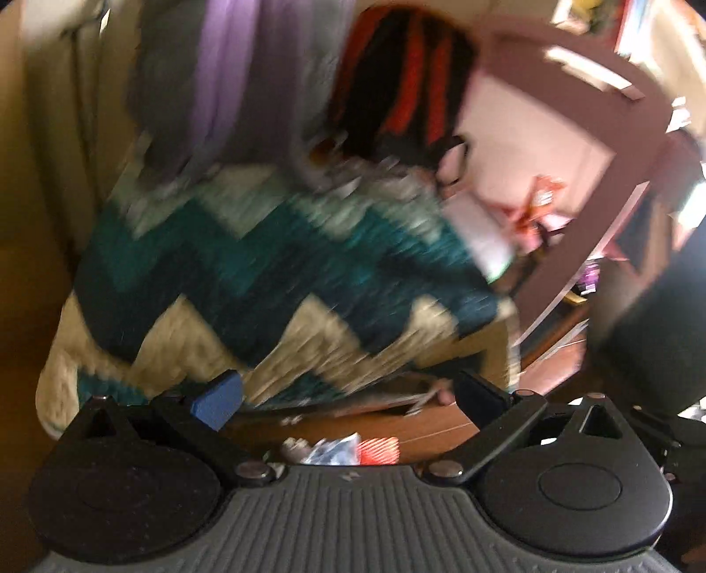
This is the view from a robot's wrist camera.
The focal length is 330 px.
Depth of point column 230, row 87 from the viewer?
~0.340 metres.

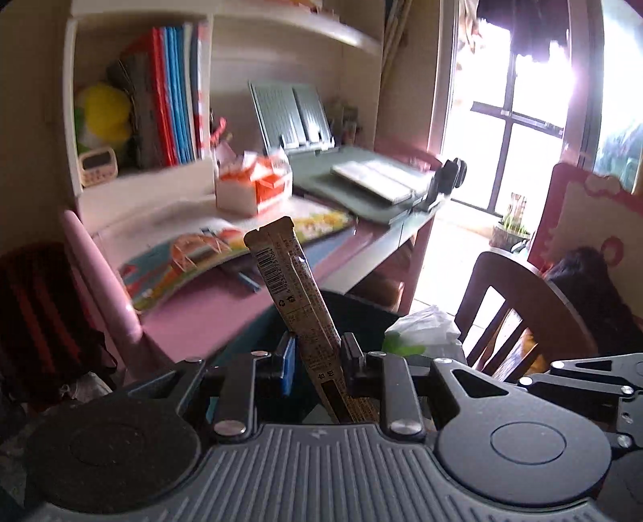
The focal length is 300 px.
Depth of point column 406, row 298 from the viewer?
~1.427 metres.

